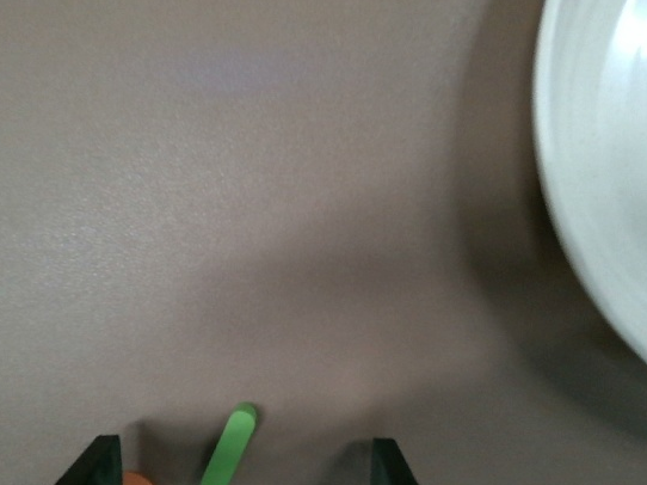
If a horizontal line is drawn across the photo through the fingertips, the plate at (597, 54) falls above it.
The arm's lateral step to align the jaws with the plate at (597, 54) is 0.102 m to the right.
